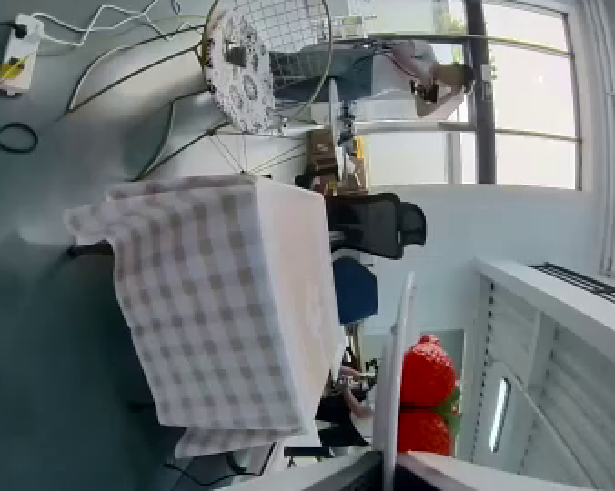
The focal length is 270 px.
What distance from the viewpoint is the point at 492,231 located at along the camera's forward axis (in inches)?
146.48

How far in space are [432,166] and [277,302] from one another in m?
4.531

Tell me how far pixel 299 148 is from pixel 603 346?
145.46 inches

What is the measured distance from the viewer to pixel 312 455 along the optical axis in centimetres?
81.0

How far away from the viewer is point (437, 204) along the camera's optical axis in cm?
391.5

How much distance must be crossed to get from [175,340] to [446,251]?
410.4cm

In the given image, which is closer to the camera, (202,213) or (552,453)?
(202,213)

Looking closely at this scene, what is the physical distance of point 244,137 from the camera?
2.002 meters

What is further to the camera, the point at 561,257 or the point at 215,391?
the point at 561,257

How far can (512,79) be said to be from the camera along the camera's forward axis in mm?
3707

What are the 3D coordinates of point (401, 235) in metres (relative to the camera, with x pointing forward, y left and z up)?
(1.605, -0.551, 0.075)

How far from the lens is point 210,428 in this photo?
68.4 centimetres

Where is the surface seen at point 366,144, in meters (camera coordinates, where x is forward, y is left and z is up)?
(4.546, -0.905, 1.692)

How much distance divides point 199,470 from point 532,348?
2913 mm

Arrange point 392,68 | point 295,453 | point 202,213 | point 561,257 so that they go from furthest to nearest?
1. point 561,257
2. point 392,68
3. point 295,453
4. point 202,213

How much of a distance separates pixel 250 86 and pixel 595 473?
3384 mm

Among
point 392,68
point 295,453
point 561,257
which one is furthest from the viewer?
point 561,257

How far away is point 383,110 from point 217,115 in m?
2.517

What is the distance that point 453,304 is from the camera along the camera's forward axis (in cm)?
396.6

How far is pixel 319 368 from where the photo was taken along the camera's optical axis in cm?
80.3

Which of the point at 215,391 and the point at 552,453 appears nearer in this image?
the point at 215,391

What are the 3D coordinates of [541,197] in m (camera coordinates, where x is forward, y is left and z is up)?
(3.476, -3.601, 1.016)

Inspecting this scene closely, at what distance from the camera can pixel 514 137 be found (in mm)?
3832
